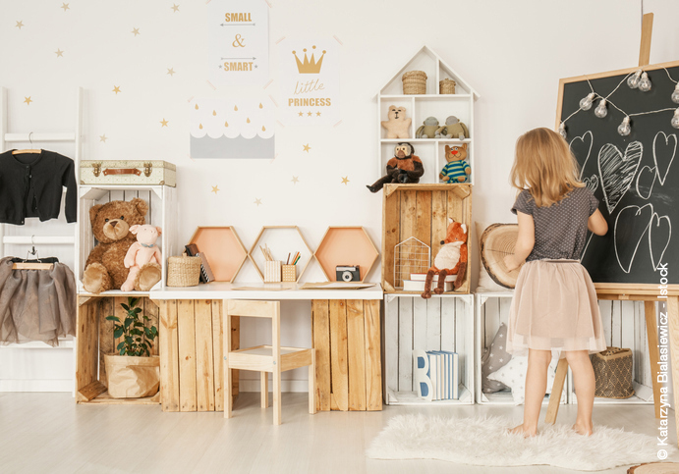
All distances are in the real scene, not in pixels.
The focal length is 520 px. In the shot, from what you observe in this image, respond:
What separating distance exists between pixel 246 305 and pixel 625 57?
8.30ft

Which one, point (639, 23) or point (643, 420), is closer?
point (643, 420)

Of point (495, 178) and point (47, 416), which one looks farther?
point (495, 178)

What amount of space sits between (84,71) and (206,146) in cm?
85

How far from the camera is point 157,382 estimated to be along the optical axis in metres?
2.84

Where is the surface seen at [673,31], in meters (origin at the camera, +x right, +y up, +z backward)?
(1.87, 1.15, -2.90)

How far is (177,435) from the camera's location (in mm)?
2270

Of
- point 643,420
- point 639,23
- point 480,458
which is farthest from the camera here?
point 639,23

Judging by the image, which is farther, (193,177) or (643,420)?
(193,177)

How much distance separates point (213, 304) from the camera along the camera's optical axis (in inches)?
103

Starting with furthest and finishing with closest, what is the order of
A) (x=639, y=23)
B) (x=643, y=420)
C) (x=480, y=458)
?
(x=639, y=23)
(x=643, y=420)
(x=480, y=458)

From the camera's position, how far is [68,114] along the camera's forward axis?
3055 millimetres

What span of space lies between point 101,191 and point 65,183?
0.66 feet

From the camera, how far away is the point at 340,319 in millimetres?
2621

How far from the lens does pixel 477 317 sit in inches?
108

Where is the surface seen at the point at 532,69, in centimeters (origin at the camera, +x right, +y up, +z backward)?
(111, 97, -299)

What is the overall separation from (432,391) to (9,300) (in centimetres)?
231

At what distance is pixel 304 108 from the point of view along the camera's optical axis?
3.02m

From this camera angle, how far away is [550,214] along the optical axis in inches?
83.4

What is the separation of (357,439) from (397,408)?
0.51 m

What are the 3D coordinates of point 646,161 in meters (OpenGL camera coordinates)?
(1.32, 0.33, -2.23)

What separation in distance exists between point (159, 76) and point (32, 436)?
200cm

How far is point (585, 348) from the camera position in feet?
6.78
